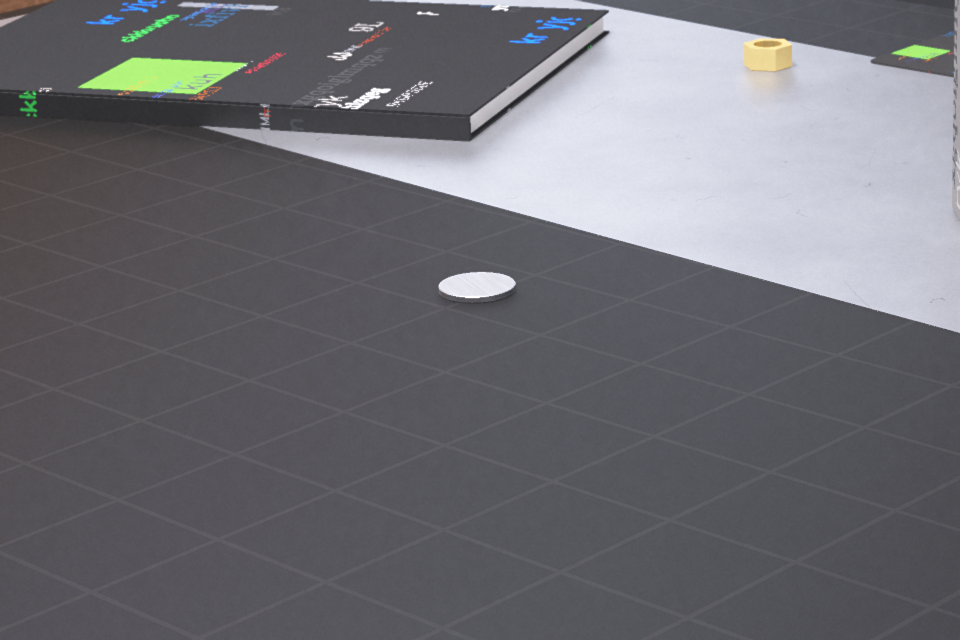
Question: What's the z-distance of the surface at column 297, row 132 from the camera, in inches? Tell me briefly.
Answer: 38.6 inches.

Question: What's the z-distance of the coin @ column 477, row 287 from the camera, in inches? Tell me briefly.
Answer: 31.7 inches.

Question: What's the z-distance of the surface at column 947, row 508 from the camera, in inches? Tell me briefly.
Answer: 25.5 inches.

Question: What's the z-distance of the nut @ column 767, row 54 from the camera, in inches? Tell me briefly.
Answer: 40.6 inches.

